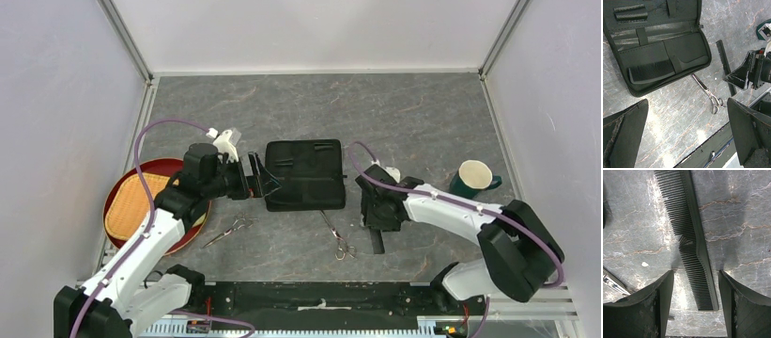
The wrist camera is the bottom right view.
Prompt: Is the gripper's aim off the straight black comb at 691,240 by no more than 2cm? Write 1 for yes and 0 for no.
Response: 0

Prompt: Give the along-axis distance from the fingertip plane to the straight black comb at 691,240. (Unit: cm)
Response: I'd say 1.5cm.

